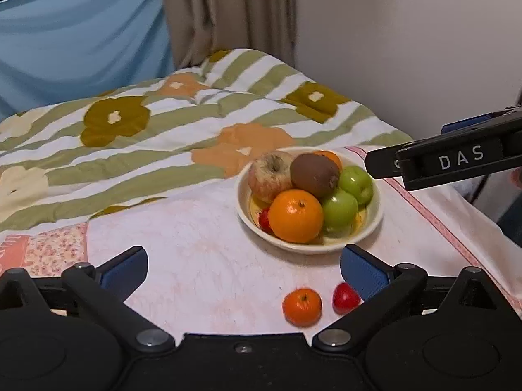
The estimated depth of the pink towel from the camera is 37.9 centimeters.
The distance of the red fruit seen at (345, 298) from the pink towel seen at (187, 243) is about 20.2 centimeters.
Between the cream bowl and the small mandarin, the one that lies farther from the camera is the cream bowl.
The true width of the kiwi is 6.1 centimeters.
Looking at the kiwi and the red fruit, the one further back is the kiwi.
